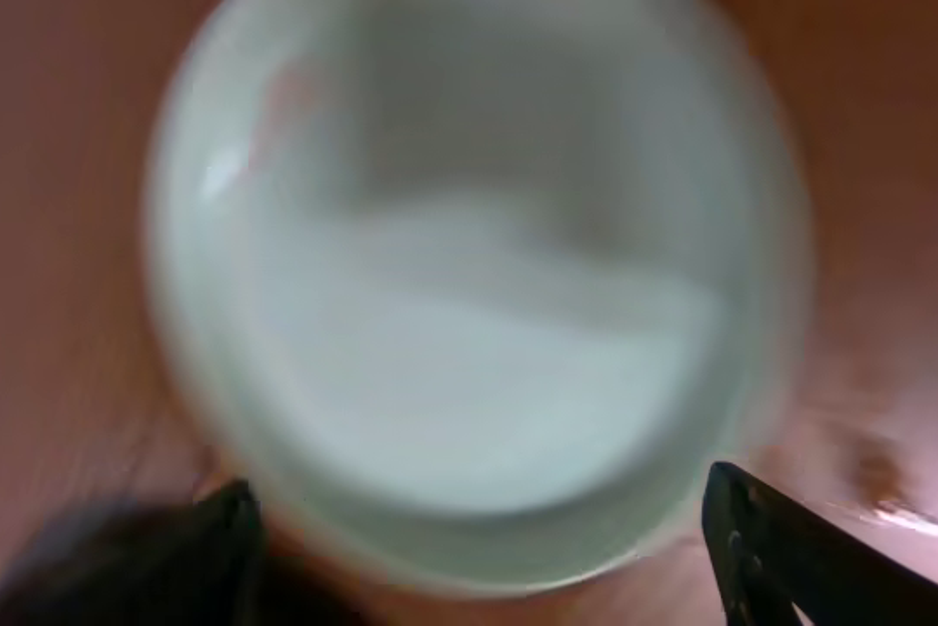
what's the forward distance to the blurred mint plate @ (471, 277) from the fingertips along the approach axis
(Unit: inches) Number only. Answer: 3.6
